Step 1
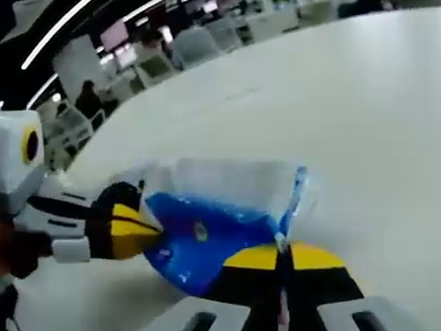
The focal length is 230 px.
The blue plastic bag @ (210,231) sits 16.0 centimetres from the camera.
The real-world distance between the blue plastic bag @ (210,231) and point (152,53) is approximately 267.8 centimetres.
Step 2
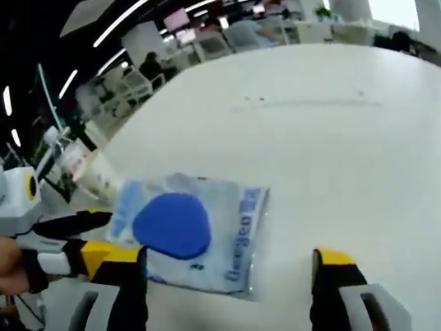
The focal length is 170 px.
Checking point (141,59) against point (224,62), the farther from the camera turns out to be point (141,59).
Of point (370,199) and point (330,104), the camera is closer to point (370,199).
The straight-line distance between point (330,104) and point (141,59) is 565.9 centimetres.
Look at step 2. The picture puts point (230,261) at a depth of 12.9 centimetres.
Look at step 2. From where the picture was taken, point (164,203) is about 19.9 centimetres away.
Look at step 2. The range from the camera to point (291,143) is 20.9 centimetres.
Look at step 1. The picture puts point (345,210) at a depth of 18.2 centimetres.
